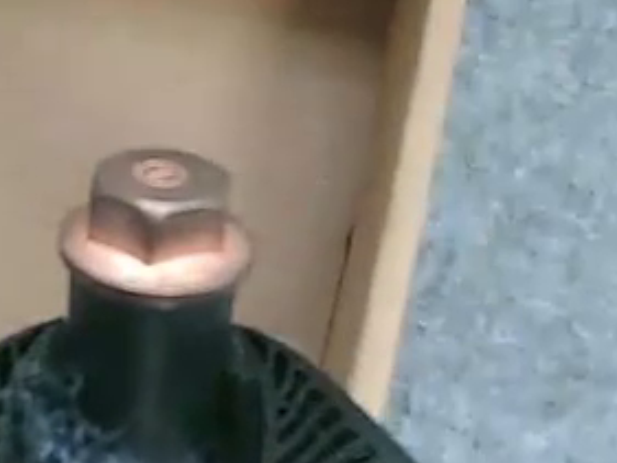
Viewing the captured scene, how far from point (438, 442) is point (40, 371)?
0.300ft

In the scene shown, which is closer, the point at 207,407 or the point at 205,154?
the point at 207,407

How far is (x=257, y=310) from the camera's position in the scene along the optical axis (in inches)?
7.31

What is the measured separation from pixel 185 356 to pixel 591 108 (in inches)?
4.84

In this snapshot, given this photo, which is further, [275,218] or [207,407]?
[275,218]

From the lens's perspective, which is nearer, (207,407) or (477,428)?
(207,407)

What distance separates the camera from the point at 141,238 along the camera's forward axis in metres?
0.10

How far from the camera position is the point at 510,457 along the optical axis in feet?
0.60

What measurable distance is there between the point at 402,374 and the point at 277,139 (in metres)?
0.05

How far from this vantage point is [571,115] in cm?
20.1

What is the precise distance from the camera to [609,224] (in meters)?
0.20

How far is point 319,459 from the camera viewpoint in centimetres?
10.1

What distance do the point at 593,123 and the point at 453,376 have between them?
58 millimetres

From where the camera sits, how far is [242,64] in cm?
19.8

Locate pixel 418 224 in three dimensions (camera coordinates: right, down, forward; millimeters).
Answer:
(15, -1, 139)

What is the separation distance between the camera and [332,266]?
0.19 metres

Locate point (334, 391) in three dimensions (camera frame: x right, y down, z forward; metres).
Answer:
(0.003, 0.017, 0.110)

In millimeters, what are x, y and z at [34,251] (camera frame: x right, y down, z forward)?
(-52, 4, 185)

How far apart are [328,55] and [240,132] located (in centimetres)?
2.4

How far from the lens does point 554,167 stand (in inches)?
7.78

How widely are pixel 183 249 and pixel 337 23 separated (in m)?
0.11
